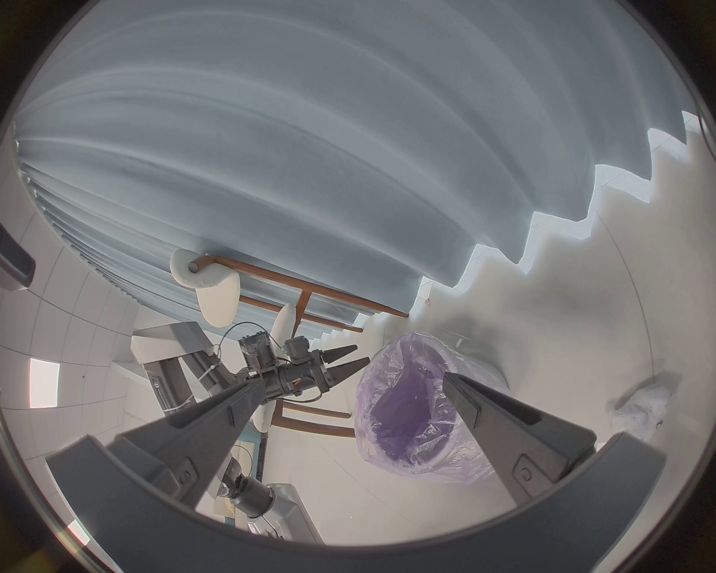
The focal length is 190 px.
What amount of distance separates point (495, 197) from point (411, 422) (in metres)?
0.421

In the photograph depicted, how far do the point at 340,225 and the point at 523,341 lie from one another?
1.520 feet

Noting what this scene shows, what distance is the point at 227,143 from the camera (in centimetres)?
27.2

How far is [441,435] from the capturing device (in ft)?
0.687

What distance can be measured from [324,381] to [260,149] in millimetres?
436

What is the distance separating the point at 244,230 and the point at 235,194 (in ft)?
0.319

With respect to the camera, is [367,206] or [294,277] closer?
[367,206]

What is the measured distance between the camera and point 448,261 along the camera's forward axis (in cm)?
48.7

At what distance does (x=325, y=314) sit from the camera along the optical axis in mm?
916

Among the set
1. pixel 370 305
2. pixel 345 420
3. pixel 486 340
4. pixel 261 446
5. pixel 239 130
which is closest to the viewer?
pixel 239 130

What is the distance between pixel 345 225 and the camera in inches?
15.52

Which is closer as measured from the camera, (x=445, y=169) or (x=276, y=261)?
(x=445, y=169)

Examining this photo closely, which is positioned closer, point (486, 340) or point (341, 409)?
point (486, 340)

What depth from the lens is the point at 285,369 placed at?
31.6 centimetres

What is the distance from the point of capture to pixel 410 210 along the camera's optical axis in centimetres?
41.0

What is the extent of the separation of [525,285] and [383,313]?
0.590 m

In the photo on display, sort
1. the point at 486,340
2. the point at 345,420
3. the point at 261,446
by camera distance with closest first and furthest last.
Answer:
the point at 486,340, the point at 345,420, the point at 261,446

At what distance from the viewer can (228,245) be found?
0.450 m

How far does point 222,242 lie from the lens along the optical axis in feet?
1.449

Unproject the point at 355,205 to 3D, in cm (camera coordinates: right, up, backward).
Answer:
(-0.3, 16.3, -37.7)

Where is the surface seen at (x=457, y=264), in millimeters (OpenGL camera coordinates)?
(276, 60, -498)

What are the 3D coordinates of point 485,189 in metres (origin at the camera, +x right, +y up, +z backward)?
(0.216, 0.161, -0.267)

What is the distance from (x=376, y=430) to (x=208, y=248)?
0.587 meters
